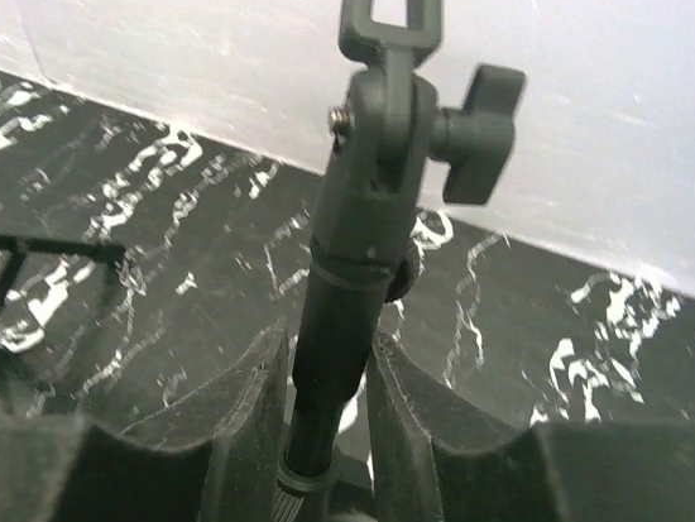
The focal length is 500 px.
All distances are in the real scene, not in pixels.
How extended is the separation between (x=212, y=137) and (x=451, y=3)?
0.218 metres

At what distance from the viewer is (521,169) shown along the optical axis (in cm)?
32.2

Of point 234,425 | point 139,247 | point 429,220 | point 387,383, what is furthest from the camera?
point 429,220

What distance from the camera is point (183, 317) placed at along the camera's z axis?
0.297m

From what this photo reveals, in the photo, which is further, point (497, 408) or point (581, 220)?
point (581, 220)

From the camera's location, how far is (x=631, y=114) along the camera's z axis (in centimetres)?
27.4

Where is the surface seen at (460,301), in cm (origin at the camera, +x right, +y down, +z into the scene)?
(7.2, 2.6, 31.8)

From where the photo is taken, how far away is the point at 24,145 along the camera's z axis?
1.269 ft

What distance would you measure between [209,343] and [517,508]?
0.874 feet

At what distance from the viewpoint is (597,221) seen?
1.072 feet

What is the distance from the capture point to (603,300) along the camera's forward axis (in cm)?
32.6

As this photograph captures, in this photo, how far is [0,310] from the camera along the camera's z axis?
29.2 cm

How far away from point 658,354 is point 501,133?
0.264 m

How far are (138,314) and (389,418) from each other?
24.3 centimetres

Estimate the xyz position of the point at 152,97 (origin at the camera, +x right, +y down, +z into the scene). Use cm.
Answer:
(-16.1, -13.4, 40.4)

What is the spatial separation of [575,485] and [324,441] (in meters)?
0.112

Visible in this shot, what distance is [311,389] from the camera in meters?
0.127

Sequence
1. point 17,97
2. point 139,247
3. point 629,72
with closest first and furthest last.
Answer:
point 629,72 < point 139,247 < point 17,97

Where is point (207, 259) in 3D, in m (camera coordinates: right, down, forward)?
(-0.093, -0.001, 0.327)

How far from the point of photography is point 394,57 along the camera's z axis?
0.311 feet

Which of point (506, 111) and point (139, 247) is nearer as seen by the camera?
point (506, 111)

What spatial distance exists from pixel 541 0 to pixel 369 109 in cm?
21.2

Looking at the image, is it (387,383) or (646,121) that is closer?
(387,383)
